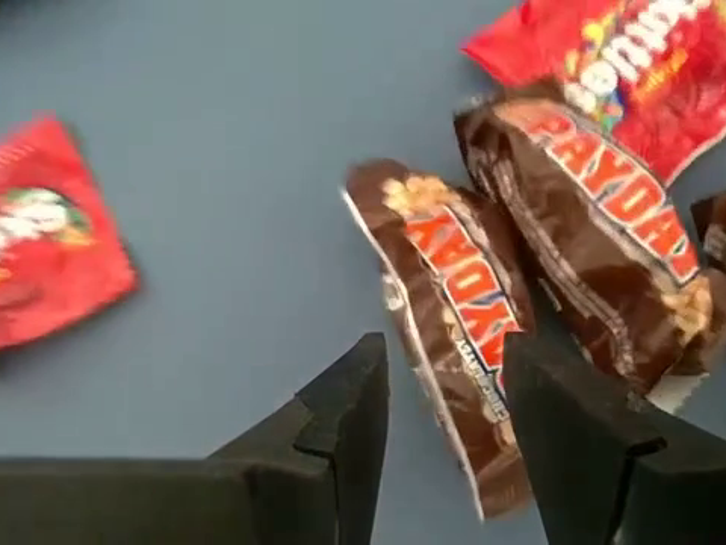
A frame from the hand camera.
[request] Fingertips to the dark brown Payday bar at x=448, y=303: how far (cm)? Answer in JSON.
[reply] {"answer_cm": 1.9}
